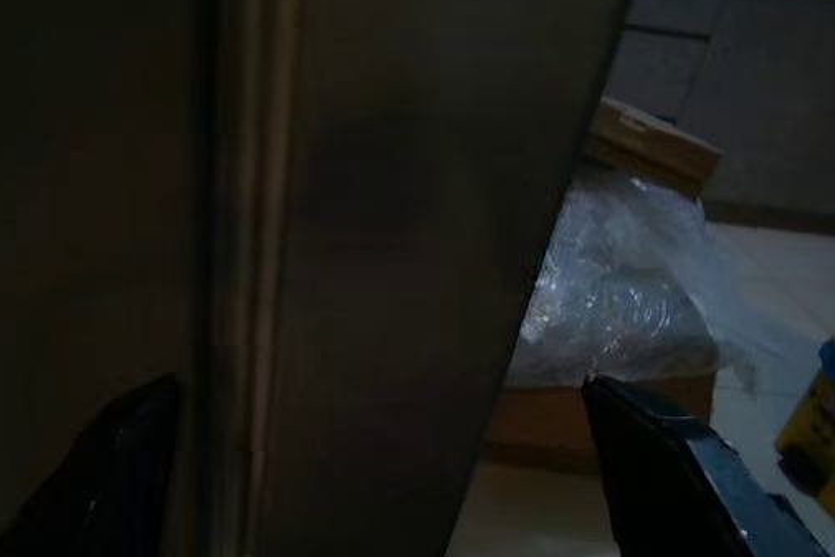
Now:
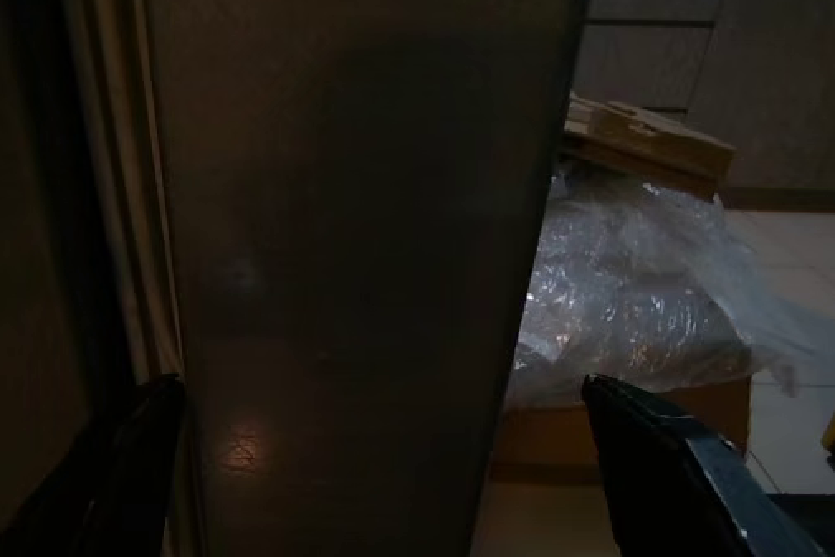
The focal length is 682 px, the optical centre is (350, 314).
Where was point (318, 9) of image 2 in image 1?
out of view
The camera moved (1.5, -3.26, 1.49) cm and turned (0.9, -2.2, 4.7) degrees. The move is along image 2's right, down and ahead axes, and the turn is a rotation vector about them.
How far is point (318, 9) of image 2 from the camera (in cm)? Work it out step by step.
In image 1: out of view, so can't triangulate
Depth by eye ≈ 7.5 cm
